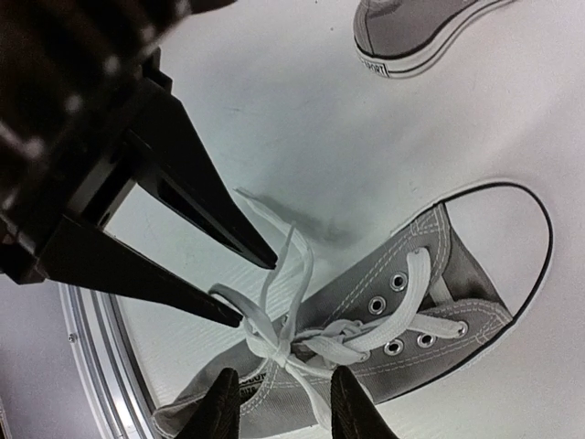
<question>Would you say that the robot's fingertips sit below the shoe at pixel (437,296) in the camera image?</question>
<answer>Yes.</answer>
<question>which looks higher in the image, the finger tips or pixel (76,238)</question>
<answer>Pixel (76,238) is higher in the image.</answer>
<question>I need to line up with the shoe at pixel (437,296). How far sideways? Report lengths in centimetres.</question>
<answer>7.2 centimetres to the right, more or less.</answer>
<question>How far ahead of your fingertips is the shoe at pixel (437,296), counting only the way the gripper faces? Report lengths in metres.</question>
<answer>0.047 metres.</answer>
